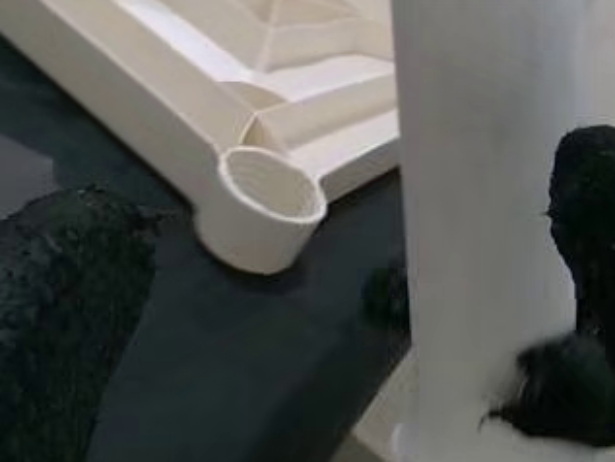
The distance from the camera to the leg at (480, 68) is 164 millimetres.
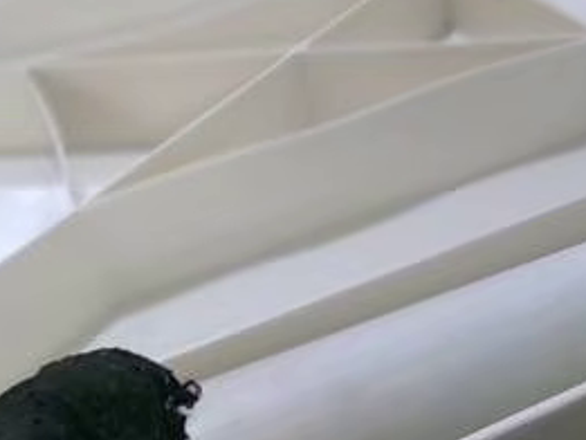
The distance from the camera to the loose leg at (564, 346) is 152 millimetres.
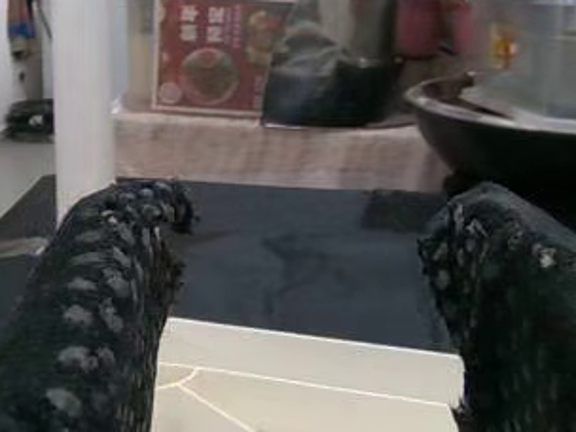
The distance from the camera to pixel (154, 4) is 1125 millimetres.
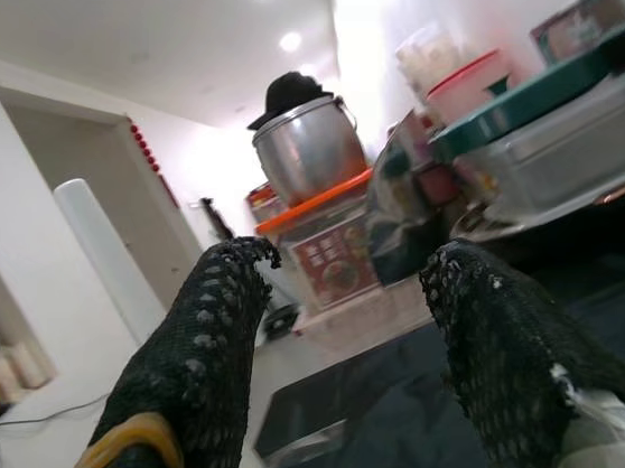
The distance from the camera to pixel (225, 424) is 66 millimetres.
